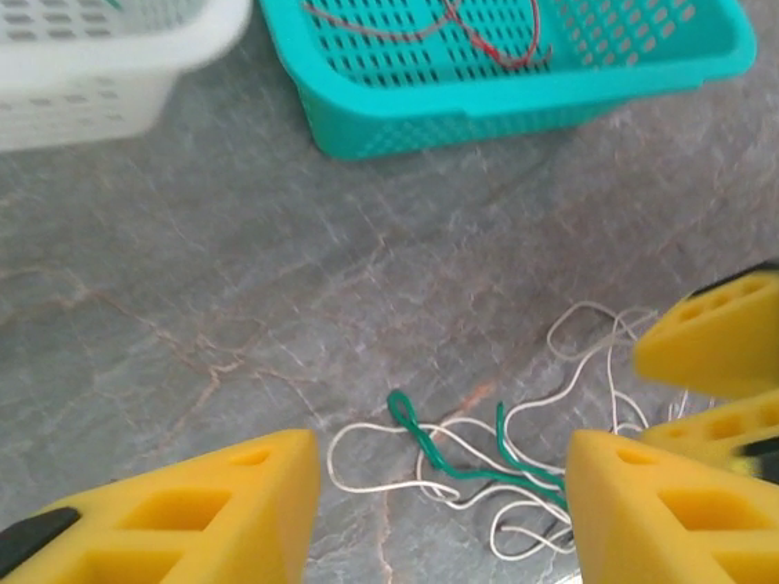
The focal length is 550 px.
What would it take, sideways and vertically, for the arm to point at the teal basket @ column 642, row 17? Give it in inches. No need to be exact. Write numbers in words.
Right by five inches; up by two inches.
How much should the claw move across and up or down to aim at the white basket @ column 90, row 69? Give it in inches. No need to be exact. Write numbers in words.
Left by four inches; up by two inches.
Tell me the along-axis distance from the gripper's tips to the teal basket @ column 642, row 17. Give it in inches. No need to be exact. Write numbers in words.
Twelve inches.
